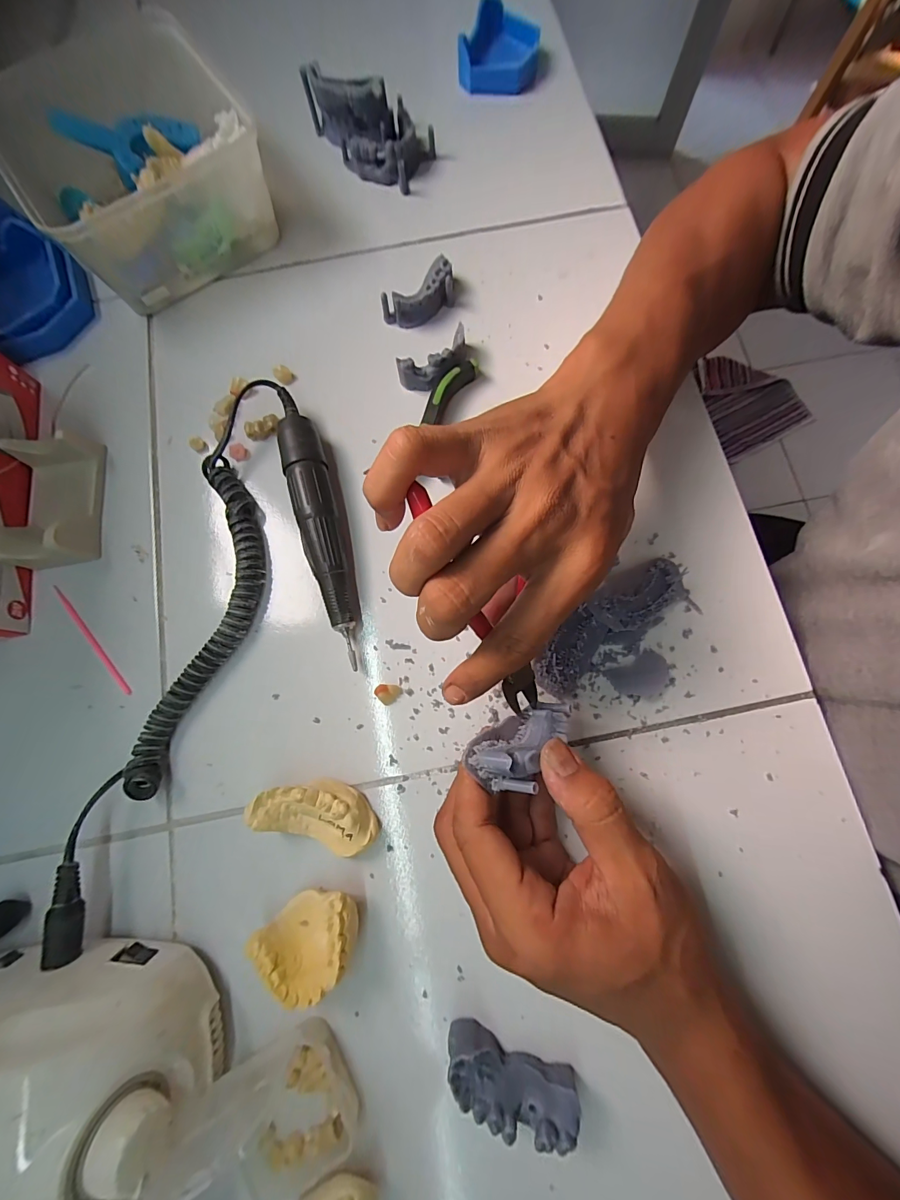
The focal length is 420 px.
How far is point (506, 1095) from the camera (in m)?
0.198
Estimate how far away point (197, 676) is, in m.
0.245
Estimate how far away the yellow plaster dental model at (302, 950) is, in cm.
22.4
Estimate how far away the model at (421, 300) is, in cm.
31.3
